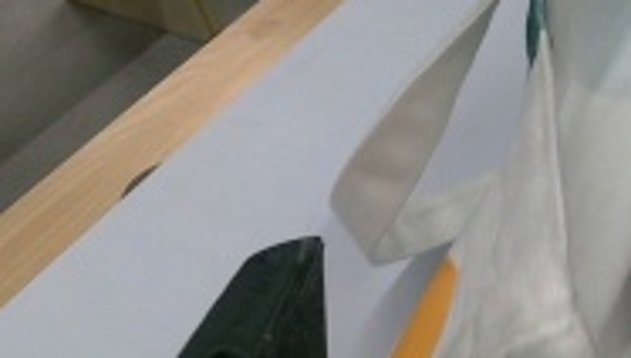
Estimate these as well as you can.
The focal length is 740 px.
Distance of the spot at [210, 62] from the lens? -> 526 millimetres
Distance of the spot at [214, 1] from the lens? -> 1713 millimetres
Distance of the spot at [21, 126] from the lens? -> 1691 millimetres
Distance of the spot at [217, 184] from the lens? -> 401 millimetres
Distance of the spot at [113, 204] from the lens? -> 448 millimetres
